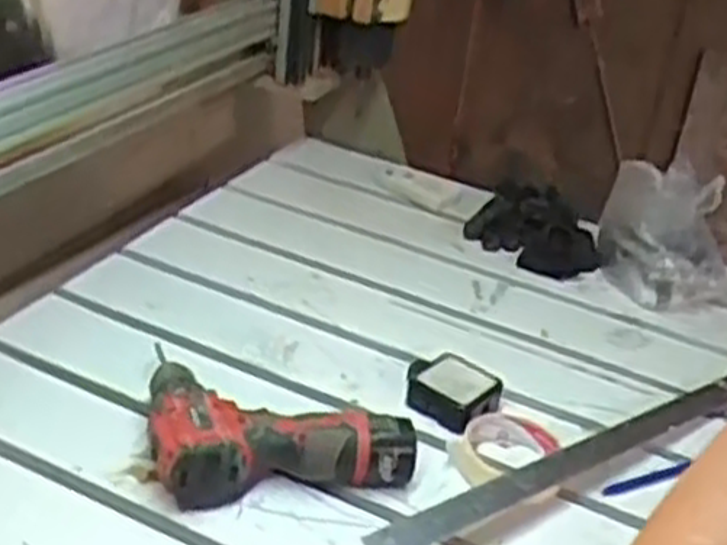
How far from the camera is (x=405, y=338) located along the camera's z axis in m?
1.03

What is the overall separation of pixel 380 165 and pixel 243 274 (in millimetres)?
331

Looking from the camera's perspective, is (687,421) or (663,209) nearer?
(687,421)

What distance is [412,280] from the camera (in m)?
1.12

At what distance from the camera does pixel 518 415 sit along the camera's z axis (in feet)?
3.02

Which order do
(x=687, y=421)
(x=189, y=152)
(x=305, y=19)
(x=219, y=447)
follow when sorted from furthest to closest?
(x=189, y=152) → (x=305, y=19) → (x=687, y=421) → (x=219, y=447)

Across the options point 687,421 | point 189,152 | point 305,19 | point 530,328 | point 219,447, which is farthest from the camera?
point 189,152

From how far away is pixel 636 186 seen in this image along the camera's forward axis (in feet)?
3.69

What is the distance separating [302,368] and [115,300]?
0.20 m

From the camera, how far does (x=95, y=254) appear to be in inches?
41.31

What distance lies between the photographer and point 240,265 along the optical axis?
1052 mm

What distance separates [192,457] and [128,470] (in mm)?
73

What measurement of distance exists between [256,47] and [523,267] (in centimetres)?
40.4

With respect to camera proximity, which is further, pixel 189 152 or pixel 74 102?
pixel 189 152

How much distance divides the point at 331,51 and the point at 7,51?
0.37m

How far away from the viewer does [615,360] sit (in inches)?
41.01

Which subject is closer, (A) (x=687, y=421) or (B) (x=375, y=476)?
(B) (x=375, y=476)

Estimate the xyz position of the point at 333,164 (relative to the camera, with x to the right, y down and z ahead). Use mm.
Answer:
(-38, -135, 1319)

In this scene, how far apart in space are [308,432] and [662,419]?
33.2 centimetres

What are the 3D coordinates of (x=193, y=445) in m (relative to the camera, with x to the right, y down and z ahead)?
(-0.121, 0.124, 0.755)

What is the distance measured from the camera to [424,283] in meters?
1.12

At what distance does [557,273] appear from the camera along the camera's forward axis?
1148 millimetres

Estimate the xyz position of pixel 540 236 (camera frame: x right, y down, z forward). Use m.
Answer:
(0.191, -0.038, 1.149)
